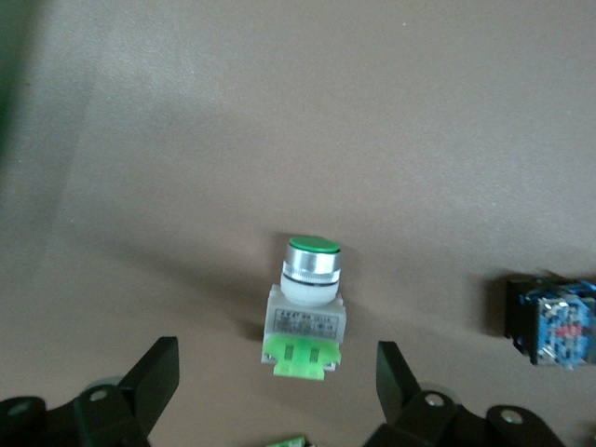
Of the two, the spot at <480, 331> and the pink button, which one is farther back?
I don't see the pink button anywhere in the frame.
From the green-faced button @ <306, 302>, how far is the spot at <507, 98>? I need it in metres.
Approx. 0.136 meters.
